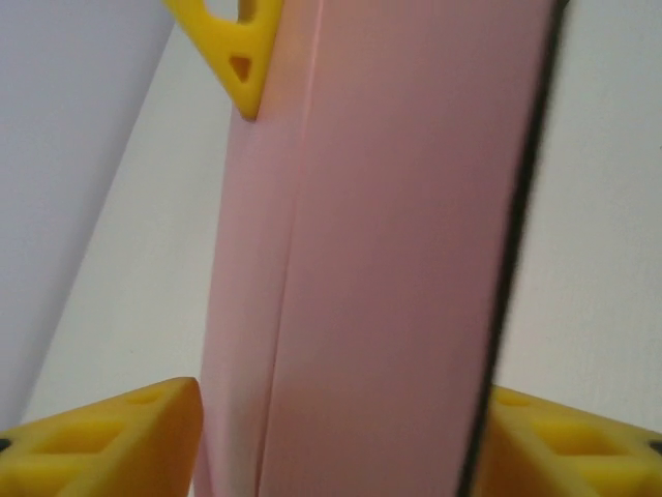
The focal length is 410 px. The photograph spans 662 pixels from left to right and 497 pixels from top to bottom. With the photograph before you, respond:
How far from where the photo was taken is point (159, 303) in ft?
1.297

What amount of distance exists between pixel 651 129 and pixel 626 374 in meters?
0.130

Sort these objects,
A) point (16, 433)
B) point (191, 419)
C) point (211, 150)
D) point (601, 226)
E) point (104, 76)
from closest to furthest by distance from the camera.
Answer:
point (16, 433), point (191, 419), point (601, 226), point (211, 150), point (104, 76)

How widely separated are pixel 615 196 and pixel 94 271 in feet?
1.666

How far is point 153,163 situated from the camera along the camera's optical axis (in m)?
0.490

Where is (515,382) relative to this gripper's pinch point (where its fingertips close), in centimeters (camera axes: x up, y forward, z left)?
(-3.5, 11.7, -9.6)

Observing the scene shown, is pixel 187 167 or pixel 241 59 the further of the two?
pixel 187 167

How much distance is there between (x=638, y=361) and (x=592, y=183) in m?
0.095

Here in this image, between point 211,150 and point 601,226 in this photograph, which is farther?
point 211,150

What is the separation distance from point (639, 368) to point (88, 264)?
53.3cm

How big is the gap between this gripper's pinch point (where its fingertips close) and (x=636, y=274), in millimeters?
184

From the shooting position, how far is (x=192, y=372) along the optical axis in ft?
1.122

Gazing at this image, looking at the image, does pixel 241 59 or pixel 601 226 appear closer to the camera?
pixel 241 59

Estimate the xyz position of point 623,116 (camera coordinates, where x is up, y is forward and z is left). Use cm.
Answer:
(7.4, 22.5, -16.6)

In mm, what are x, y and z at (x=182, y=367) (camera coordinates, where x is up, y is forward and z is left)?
(-102, 350, 126)

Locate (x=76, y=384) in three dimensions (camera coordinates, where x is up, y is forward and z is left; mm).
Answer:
(-143, 423, 265)

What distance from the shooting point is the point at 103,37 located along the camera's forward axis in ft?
1.808

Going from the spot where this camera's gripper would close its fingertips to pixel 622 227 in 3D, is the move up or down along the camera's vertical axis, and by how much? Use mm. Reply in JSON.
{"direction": "up", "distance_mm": 46}

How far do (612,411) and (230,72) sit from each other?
0.213 m

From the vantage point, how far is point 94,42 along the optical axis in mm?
541

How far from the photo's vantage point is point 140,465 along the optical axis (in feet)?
0.210

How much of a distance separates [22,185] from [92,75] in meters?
0.176

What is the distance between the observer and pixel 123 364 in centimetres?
39.3

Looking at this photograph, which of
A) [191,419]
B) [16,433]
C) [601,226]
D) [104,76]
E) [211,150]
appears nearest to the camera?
[16,433]

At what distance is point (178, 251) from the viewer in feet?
1.335

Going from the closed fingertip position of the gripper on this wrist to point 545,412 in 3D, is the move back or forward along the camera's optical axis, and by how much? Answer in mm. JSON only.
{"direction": "back", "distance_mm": 19}

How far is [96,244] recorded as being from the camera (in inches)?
19.54
